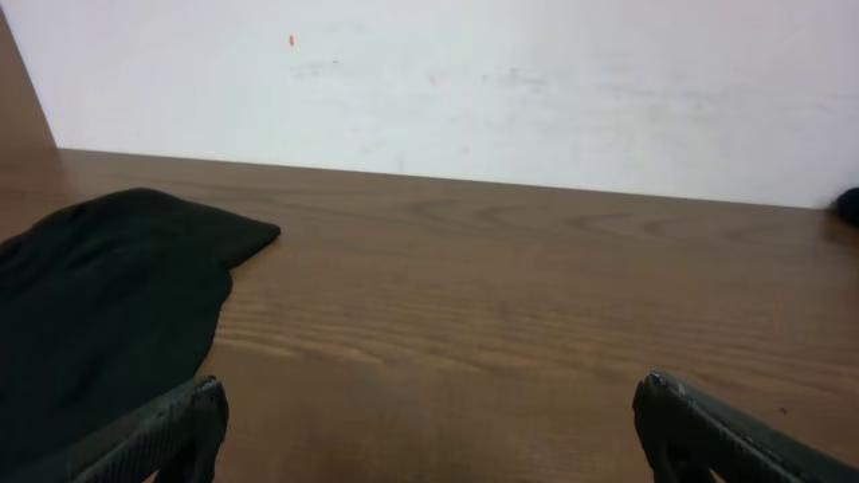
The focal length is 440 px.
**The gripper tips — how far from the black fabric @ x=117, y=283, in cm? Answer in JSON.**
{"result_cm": 37.9}

